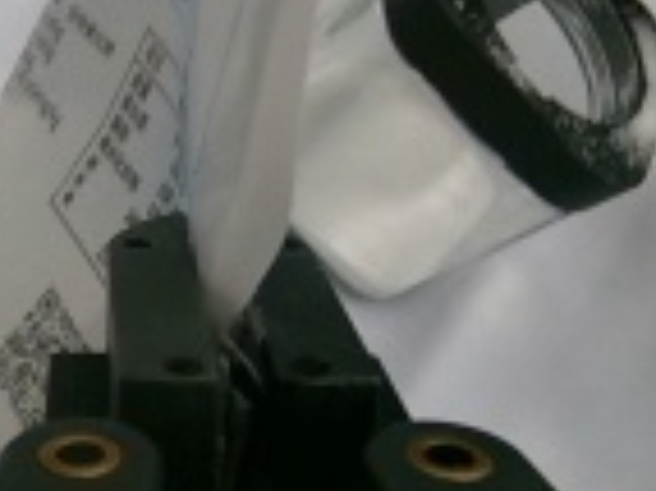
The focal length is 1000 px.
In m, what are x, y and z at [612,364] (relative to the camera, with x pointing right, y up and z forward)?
(0.091, -0.040, 0.361)

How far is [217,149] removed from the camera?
101mm

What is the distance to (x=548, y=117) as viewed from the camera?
0.758 feet

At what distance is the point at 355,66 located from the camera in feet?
0.80

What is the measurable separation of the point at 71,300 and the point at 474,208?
14.6 centimetres

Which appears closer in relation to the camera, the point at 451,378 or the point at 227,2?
the point at 227,2

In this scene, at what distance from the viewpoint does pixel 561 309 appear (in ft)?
1.17

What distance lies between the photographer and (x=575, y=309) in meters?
0.36

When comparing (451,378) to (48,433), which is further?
(451,378)

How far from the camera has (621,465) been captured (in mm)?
339

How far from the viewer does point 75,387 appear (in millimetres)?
90

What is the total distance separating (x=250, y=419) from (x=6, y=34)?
0.19 metres

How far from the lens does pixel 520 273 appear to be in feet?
1.14

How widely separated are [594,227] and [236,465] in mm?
322

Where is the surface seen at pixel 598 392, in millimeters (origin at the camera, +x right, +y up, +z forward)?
(84, -48, 348)

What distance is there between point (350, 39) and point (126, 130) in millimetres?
133

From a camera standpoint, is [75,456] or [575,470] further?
[575,470]

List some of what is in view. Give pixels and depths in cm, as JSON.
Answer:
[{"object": "pouch", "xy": [116, 153], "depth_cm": 12.3}]
